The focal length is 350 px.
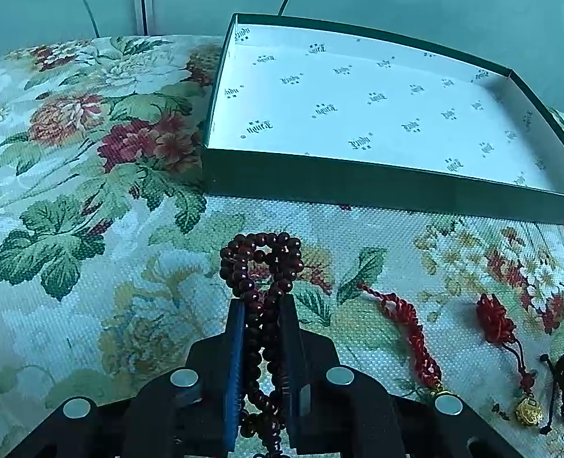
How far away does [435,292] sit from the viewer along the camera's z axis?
0.589 ft

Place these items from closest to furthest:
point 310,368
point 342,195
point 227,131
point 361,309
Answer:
1. point 310,368
2. point 361,309
3. point 342,195
4. point 227,131

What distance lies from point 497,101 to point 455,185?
239 millimetres

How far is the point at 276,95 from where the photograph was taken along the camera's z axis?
0.265 metres

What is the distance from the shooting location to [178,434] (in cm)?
6.1

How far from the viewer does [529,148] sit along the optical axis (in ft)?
0.937

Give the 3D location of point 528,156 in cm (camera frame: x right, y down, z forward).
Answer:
(24.1, -6.8, 27.6)

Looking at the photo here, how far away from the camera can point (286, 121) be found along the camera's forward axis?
0.808ft

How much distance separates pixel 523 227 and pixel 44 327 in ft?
1.029

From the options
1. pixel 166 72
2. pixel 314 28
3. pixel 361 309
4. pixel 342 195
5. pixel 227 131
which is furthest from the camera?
pixel 314 28

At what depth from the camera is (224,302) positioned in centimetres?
16.2

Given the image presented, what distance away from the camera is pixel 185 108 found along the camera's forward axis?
0.243m

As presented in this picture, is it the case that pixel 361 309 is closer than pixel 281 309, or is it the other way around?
pixel 281 309

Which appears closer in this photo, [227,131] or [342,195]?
[342,195]

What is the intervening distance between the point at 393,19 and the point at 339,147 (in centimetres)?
24.1

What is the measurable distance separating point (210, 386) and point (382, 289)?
0.408 feet

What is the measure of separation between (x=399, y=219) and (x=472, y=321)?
7.6cm

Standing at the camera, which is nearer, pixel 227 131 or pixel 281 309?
pixel 281 309

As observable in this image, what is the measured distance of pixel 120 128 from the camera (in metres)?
0.225

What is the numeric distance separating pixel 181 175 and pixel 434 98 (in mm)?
250

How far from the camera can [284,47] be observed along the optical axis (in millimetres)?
319

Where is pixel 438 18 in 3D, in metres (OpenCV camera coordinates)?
(0.194, -0.253, 0.340)

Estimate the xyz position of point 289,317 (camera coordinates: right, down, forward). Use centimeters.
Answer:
(0.2, 2.6, 10.1)
